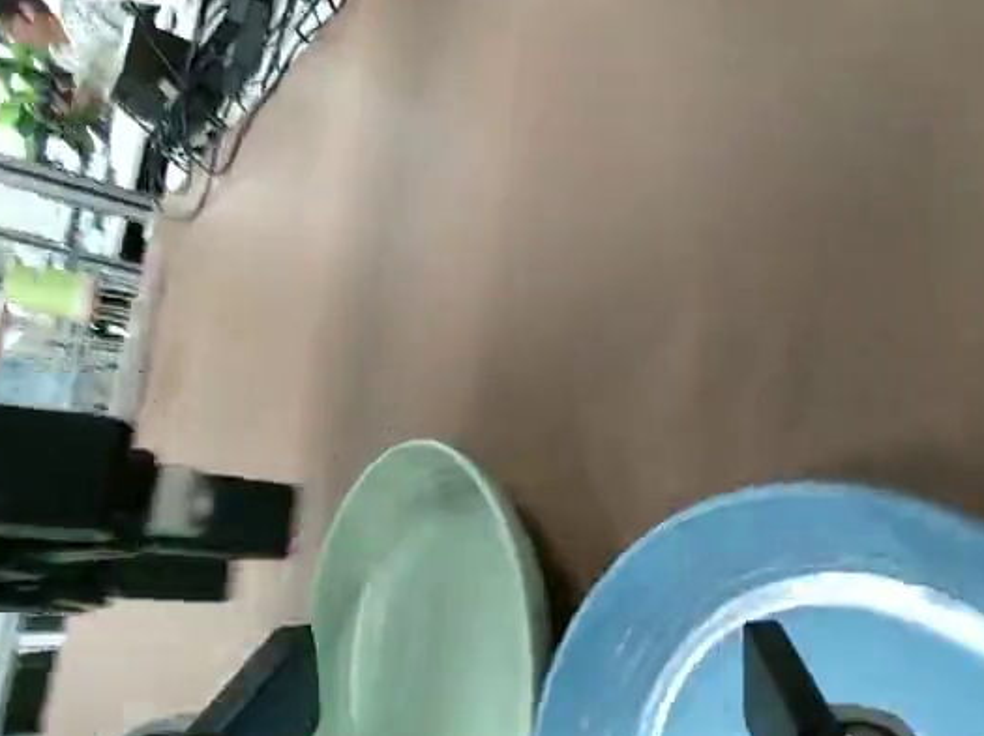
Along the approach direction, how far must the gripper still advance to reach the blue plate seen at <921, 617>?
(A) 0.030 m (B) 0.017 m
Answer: (B)
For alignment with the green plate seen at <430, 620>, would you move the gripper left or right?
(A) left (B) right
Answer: (A)
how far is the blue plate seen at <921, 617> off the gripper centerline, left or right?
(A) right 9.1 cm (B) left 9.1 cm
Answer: (A)
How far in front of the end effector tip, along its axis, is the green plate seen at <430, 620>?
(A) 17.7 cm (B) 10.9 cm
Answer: (A)
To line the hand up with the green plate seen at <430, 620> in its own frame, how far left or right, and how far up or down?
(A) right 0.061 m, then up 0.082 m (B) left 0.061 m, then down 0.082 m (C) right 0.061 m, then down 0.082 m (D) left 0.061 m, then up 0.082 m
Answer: (B)
